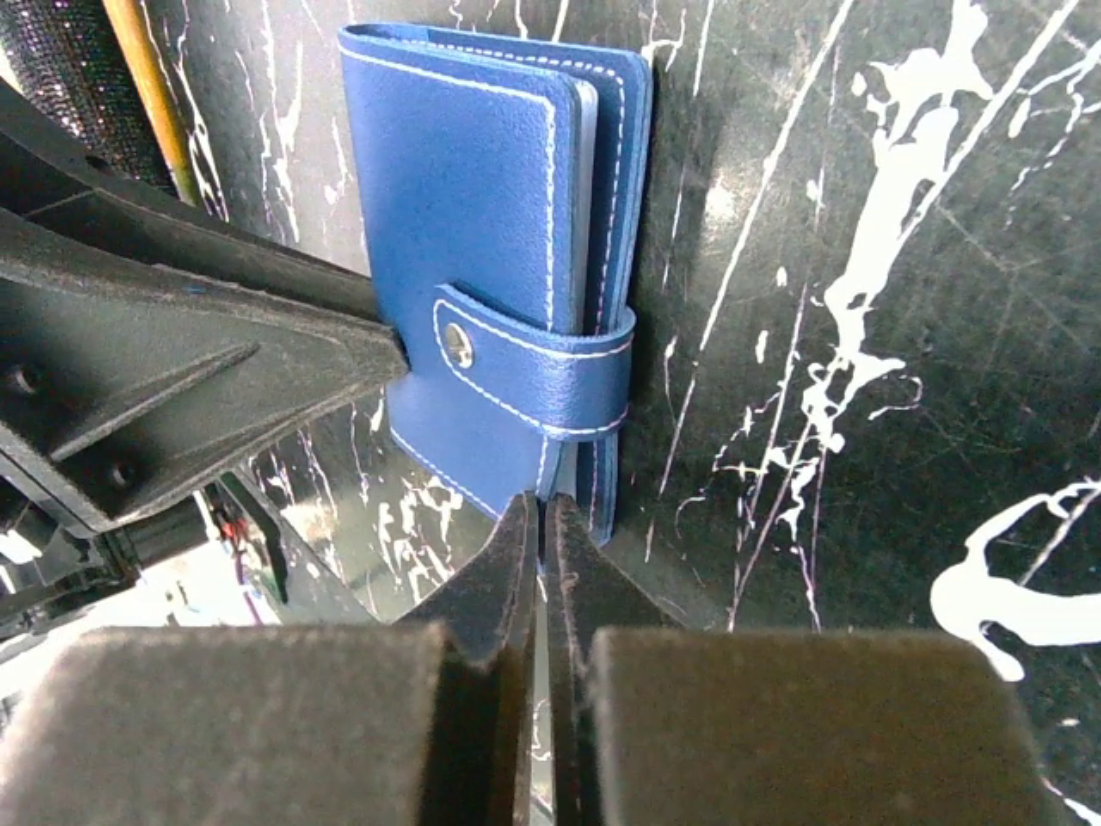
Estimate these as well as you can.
**Question:** How long is the card holder at <499, 145> at its longest point in m?
**Answer:** Around 0.100 m long.

